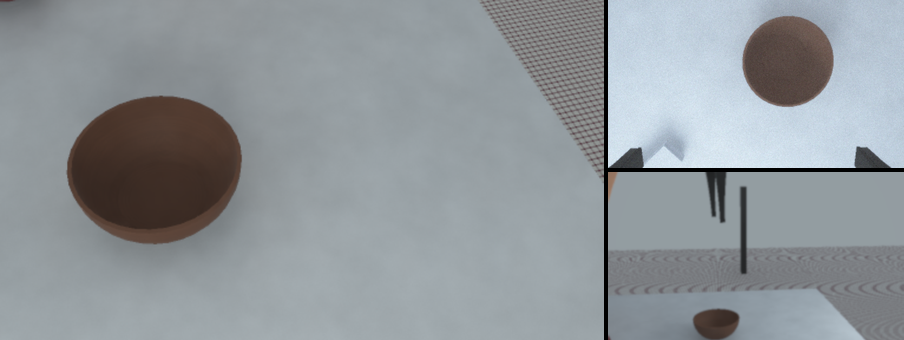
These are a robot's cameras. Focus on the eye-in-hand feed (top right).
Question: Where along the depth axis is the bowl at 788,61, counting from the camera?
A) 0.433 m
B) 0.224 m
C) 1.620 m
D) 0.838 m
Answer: A

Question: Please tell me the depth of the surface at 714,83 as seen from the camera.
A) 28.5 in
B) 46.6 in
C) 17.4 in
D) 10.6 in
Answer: C

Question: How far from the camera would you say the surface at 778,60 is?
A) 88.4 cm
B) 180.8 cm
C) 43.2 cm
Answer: C

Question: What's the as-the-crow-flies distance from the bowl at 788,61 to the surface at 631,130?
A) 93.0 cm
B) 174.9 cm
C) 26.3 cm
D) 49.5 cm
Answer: C

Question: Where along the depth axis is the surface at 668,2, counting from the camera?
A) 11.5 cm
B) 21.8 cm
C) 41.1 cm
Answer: C

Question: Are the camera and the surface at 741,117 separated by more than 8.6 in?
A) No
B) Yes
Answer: B

